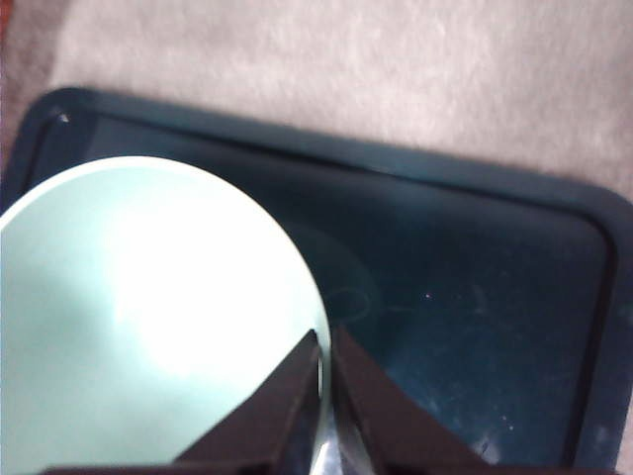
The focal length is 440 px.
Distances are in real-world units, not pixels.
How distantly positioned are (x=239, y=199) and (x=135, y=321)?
0.088 m

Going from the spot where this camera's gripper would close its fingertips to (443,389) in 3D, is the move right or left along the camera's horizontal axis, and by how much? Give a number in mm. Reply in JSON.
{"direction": "right", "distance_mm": 41}

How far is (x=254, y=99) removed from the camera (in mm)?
190

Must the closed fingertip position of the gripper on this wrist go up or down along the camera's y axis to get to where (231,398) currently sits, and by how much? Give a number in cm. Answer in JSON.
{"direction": "down", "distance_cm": 3.2}

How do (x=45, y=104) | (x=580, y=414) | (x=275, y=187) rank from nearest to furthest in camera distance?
(x=580, y=414)
(x=275, y=187)
(x=45, y=104)

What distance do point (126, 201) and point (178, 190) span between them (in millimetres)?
20

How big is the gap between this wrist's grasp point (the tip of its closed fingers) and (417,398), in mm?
56

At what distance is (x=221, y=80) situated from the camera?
195 millimetres

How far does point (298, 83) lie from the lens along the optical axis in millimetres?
187

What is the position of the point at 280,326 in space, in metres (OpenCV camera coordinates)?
(-0.016, 0.033, 0.166)

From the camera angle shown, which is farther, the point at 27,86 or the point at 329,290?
the point at 27,86

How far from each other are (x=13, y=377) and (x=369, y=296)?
0.127 m

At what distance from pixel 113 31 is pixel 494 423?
0.761 feet

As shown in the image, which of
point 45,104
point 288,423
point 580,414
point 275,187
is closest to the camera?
point 288,423

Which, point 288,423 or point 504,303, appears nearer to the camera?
point 288,423

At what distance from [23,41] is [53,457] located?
197mm

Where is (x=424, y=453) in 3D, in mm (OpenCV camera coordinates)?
(15, 33, 68)

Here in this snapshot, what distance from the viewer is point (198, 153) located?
0.191 metres

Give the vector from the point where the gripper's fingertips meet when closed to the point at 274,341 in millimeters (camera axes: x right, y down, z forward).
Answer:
(-20, 10, 44)

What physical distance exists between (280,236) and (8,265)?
95mm

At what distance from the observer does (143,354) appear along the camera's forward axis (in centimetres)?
17.8

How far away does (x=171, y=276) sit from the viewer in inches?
6.96

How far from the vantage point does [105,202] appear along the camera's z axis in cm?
15.1

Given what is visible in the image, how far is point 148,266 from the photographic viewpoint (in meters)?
0.175

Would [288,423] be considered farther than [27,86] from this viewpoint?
No

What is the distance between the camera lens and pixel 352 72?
0.182 m

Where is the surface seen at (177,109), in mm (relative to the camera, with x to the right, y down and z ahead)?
(-63, -54, 192)
